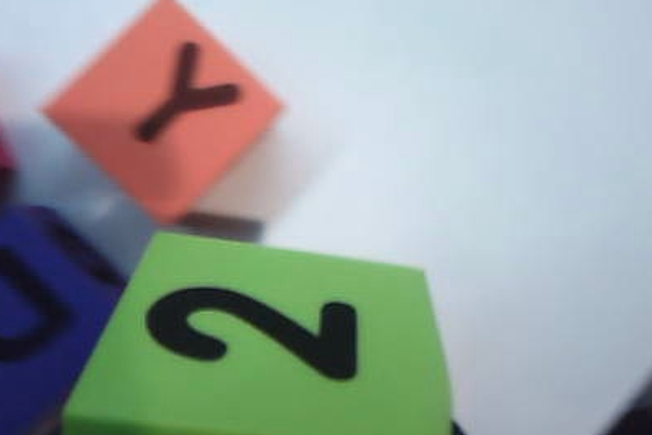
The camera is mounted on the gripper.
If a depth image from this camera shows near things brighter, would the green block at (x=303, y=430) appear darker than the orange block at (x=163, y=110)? no
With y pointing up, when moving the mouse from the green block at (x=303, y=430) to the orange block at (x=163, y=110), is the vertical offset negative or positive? positive
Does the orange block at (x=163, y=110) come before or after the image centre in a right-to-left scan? after
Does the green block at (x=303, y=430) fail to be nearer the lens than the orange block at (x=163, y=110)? no
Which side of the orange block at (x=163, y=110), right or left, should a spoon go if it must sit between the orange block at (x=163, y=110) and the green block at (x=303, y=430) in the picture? right
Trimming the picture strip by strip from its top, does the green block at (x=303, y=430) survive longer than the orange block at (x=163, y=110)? yes
